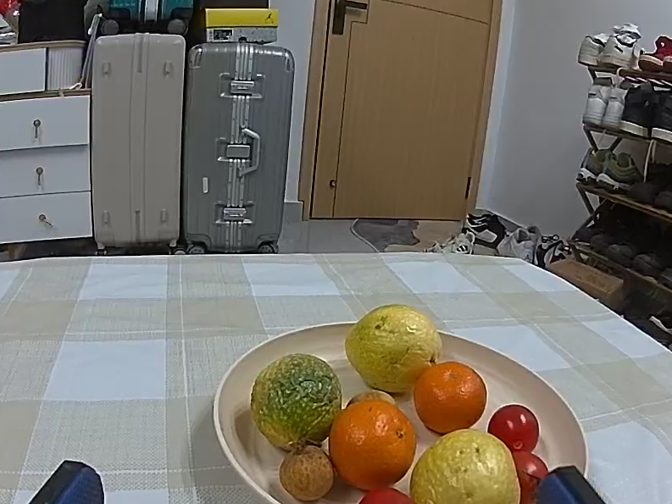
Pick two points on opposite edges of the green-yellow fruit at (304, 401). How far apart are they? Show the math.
Physical size: about 4.3 cm
Opposite edges: (251, 401), (341, 401)
Apparent size = 341 - 251 = 90 px
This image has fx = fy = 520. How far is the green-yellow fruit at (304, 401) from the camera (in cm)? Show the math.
Distance from the camera = focal length * physical size / apparent size = 520 * 4.3 / 90 = 24.8 cm
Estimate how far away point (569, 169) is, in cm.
190.7
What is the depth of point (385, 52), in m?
2.05
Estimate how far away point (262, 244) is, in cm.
175.8
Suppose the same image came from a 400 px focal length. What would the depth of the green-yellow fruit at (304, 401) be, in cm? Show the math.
Distance from the camera = focal length * physical size / apparent size = 400 * 4.3 / 90 = 19.1 cm
